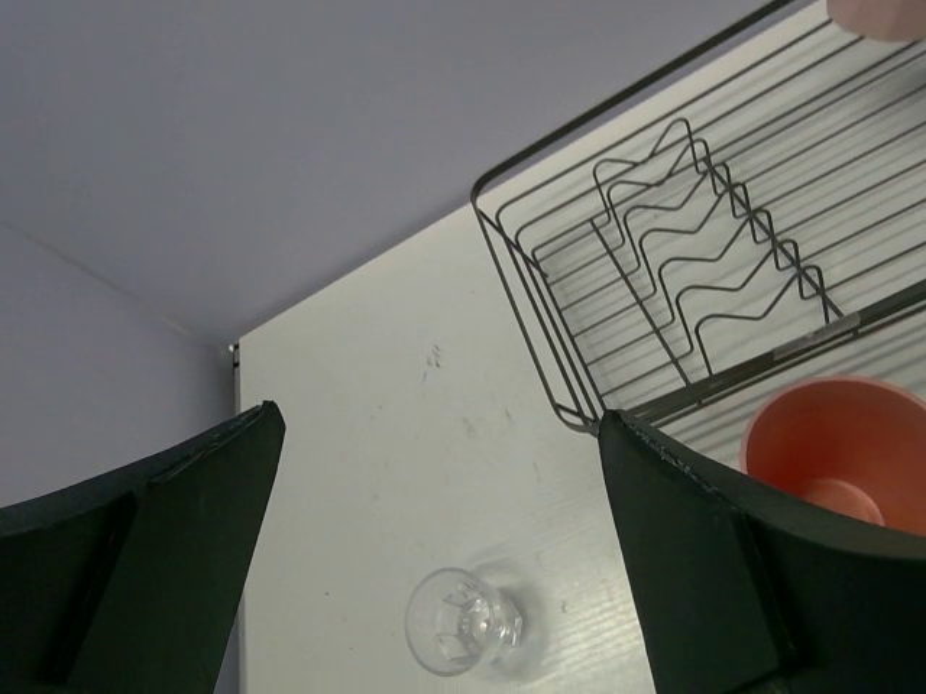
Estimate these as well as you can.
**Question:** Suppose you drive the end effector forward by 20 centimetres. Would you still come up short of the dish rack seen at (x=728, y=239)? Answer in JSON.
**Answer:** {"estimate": true}

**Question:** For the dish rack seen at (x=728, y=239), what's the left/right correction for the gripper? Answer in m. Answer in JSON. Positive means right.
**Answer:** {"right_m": 0.226}

